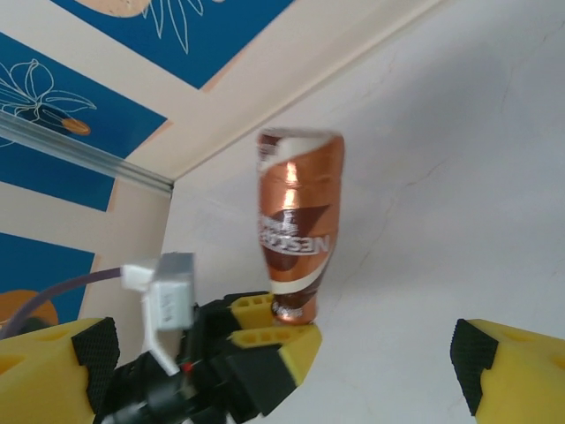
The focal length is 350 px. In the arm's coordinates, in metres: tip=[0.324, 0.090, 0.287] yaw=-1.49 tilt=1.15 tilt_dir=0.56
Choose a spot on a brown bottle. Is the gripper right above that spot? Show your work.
Brown bottle: at (301, 161)
Spot straight below the gripper: (544, 373)
Gap right in the picture ~ -0.045 m
Gap up in the picture ~ 0.109 m
Picture right, in the arm's axes = (cos(yaw), sin(yaw)) = (cos(-1.49), sin(-1.49)) = (0.081, -0.997)
Picture up, in the arm's axes = (-sin(yaw), cos(yaw)) = (0.997, 0.081)
Move = gap right * picture right + gap up * picture up = -0.045 * (0.081, -0.997) + 0.109 * (0.997, 0.081) = (0.105, 0.054) m
Target = tip + move = (0.324, 0.090) + (0.105, 0.054) = (0.429, 0.144) m
Distance to move = sqrt(0.105**2 + 0.054**2) = 0.118 m
Lined up (within 0.02 m)? 0.118 >= 0.02, so no
